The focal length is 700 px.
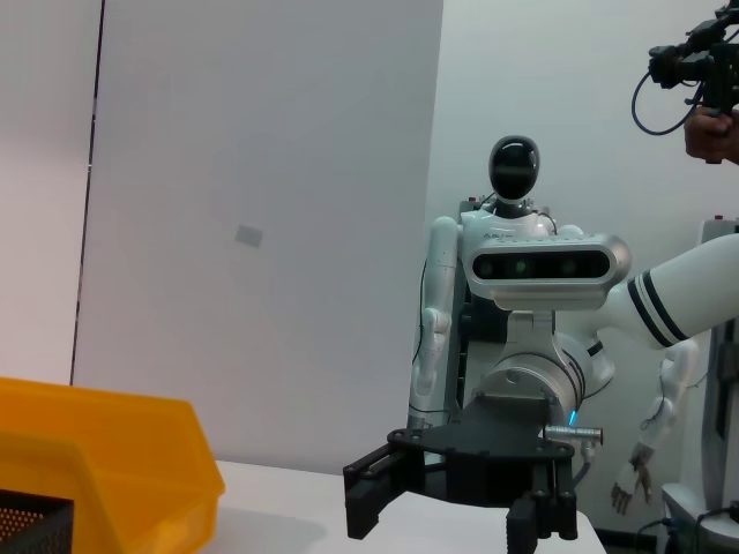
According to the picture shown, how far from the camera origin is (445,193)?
8.742 feet

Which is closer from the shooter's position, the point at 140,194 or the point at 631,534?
the point at 140,194

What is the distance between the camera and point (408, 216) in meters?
0.799

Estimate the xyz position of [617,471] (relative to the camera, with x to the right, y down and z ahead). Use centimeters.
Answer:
(96.4, 72.4, 268.2)

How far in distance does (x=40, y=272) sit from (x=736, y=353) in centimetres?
230.9

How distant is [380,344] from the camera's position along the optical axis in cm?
80.3

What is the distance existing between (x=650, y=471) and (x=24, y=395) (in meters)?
2.593

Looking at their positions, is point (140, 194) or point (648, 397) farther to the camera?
point (648, 397)

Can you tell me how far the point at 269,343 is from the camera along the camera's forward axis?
811mm

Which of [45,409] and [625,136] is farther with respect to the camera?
[625,136]

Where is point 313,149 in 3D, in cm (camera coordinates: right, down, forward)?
(-5.5, -15.0, 80.7)

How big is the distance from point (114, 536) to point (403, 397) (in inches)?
17.75

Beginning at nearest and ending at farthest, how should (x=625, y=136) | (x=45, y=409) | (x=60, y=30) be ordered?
(x=45, y=409) < (x=60, y=30) < (x=625, y=136)

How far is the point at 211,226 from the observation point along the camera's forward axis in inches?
32.19

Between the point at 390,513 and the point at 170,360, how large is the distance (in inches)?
12.53

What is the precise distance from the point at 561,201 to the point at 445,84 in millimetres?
620

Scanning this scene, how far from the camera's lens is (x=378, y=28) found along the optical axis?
797mm

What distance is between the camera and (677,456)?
2687 mm

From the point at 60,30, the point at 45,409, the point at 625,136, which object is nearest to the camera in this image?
the point at 45,409

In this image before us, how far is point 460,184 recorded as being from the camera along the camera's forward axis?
266.2 centimetres

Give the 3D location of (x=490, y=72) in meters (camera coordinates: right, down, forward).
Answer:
(0.479, -0.780, 2.645)

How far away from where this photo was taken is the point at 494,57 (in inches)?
104.08

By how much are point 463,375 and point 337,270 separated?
175.3 cm
